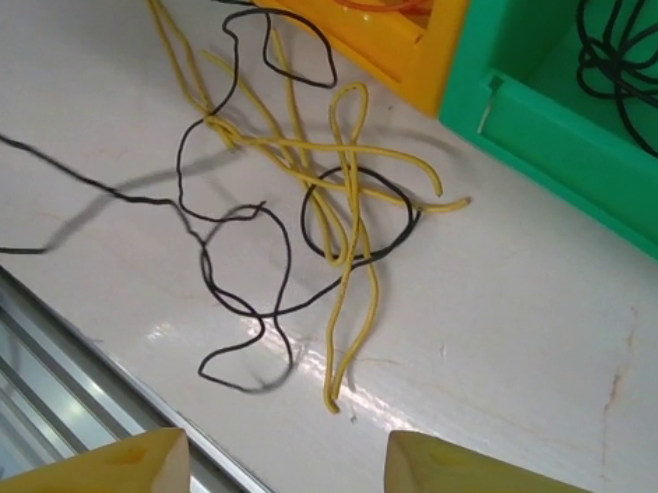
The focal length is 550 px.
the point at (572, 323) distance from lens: 20 centimeters
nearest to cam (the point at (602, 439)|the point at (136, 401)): the point at (602, 439)
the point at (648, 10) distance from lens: 19 centimeters
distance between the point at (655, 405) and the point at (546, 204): 8 centimeters
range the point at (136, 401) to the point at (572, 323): 22 centimeters
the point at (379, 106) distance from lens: 24 centimeters
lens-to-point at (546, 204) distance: 21 centimeters
